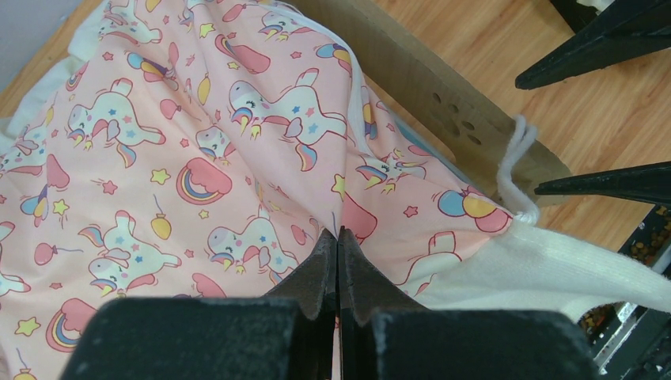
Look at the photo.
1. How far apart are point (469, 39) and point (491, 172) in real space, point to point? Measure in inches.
The direct distance between point (469, 39) and point (491, 172) works out to 7.6 inches.
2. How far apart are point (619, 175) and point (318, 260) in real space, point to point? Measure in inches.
The direct distance between point (619, 175) and point (318, 260) works out to 5.0 inches.
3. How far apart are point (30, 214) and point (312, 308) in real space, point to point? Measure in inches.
The direct distance between point (30, 214) and point (312, 308) works out to 10.4 inches.
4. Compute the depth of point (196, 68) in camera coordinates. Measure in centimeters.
From the lens, point (196, 68) is about 20.2 centimeters away.
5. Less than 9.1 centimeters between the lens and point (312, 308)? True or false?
True
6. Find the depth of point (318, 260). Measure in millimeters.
From the lens, point (318, 260) is about 102 millimeters away.
